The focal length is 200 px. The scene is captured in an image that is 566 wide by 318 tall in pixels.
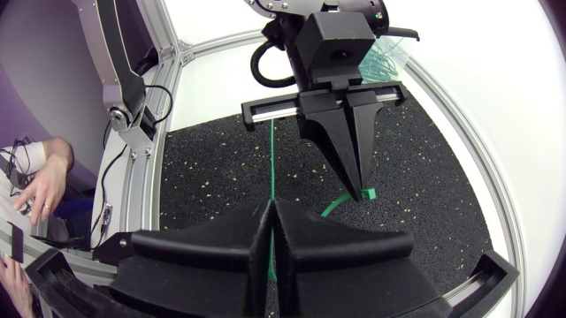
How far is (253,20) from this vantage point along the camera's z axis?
0.584 m

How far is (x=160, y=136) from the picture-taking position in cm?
37.0

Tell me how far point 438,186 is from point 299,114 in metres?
0.309

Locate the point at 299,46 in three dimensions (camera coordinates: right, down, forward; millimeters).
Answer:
(21, -88, 156)

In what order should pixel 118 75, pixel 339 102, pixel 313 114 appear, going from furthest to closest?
pixel 118 75 → pixel 339 102 → pixel 313 114

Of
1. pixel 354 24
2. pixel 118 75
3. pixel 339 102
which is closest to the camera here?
pixel 354 24

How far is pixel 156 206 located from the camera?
296 mm

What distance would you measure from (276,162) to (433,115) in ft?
1.346

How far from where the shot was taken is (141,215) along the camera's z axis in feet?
0.893

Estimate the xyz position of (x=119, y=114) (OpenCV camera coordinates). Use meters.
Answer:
(-0.256, -0.058, 0.257)

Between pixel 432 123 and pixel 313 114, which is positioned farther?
pixel 432 123

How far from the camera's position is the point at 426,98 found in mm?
415

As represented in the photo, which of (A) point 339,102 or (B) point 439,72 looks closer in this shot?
(A) point 339,102

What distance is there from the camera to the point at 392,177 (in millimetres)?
296

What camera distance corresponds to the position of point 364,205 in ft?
0.907

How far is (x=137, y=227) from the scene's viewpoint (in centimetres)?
25.9

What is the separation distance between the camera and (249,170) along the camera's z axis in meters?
0.330

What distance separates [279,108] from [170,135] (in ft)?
1.043

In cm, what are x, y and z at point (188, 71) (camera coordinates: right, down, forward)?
(-27.1, -24.6, 56.0)

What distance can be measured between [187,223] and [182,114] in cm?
27.1

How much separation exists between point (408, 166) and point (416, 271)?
340mm

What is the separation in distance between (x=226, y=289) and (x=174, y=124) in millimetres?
462

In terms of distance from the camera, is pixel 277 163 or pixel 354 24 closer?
pixel 354 24
